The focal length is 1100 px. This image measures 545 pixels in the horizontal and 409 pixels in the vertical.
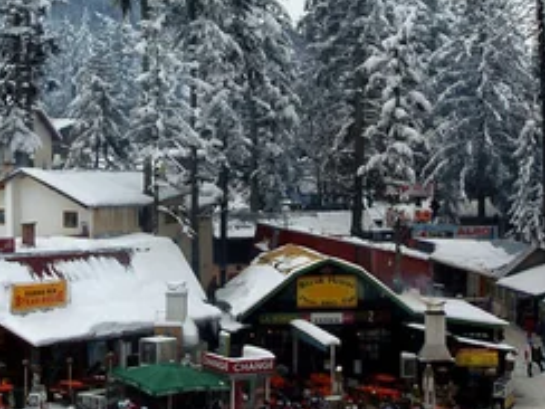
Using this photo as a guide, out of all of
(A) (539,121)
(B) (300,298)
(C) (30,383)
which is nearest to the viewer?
(C) (30,383)

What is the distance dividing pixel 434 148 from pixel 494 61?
236 inches

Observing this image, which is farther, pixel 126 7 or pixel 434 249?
pixel 434 249

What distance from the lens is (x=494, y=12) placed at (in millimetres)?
59124

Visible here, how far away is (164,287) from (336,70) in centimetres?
1962

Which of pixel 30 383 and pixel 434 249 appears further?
pixel 434 249

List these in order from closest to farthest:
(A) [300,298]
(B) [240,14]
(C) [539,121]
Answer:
(A) [300,298], (B) [240,14], (C) [539,121]

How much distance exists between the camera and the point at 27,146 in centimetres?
4713

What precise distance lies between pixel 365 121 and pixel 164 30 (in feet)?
43.4

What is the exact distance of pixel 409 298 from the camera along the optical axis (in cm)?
3810

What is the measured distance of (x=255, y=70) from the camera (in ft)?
151

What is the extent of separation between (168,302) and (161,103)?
9.14 metres

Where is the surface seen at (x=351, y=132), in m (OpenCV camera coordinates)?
(3.53, -3.24, 50.59)

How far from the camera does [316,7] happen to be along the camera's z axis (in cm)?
5048

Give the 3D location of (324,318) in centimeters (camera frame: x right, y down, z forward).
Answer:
(163, 361, 3557)

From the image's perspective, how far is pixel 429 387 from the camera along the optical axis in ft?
101

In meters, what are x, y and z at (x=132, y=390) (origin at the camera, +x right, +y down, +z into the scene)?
(-3.63, 4.85, 28.63)

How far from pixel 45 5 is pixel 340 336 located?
66.9 feet

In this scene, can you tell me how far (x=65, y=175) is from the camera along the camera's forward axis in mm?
41044

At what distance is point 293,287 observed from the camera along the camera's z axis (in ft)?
116

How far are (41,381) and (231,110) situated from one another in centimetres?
1518

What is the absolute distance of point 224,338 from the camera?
3140cm
